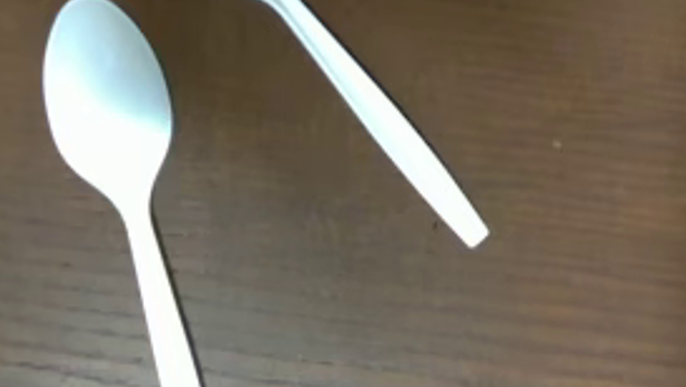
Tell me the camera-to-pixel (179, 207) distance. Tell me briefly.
The distance from the camera to pixel (179, 207) is 0.254m.
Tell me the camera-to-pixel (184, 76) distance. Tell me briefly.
The distance from the camera to pixel (184, 76) is 0.252m.
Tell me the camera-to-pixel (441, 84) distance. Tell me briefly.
The distance from the camera to pixel (441, 84) is 0.263m.
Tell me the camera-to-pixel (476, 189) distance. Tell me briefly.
The distance from the camera to pixel (476, 189) is 0.266m.
